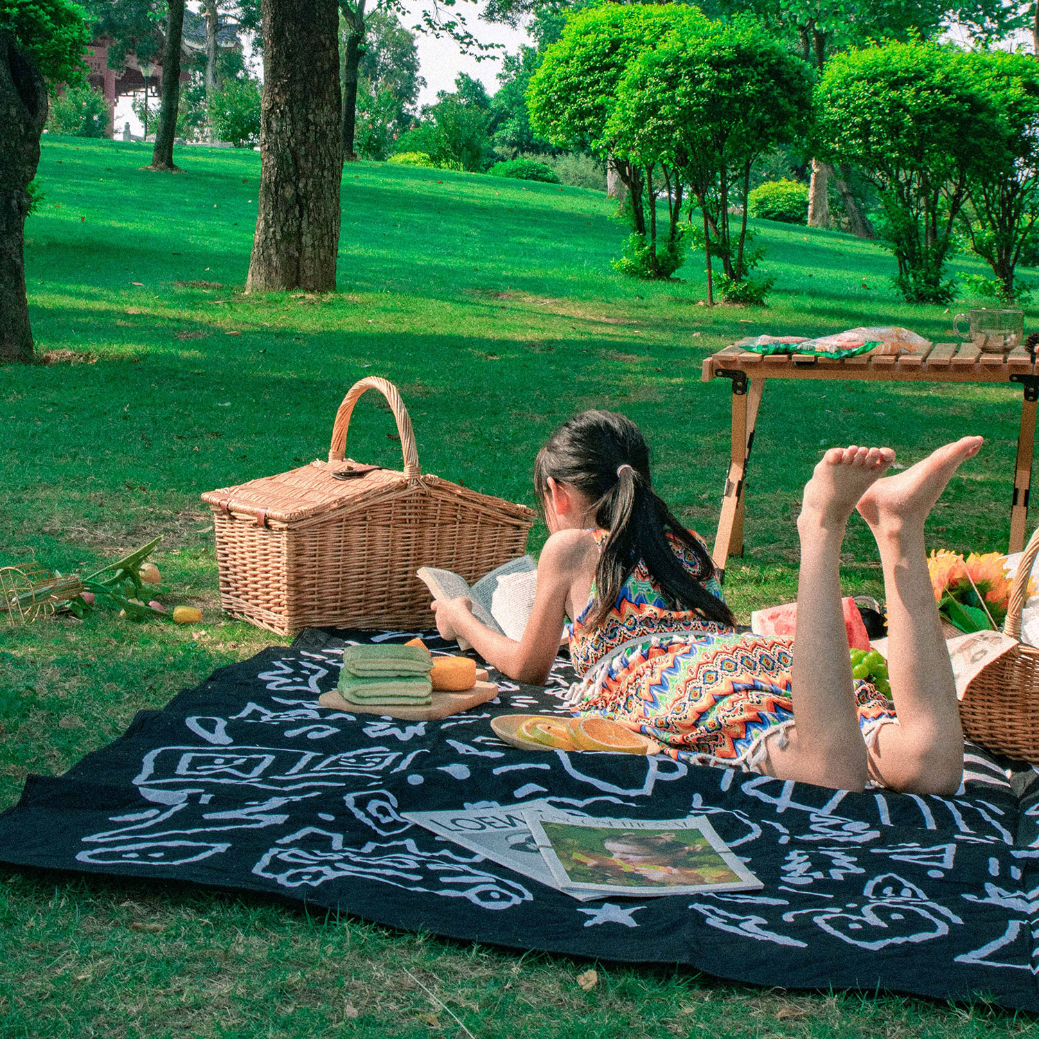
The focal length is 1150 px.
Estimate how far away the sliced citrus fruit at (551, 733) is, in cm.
335.4
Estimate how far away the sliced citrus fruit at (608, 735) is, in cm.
333.8
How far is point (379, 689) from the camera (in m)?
3.652
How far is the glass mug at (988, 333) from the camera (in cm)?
530.1
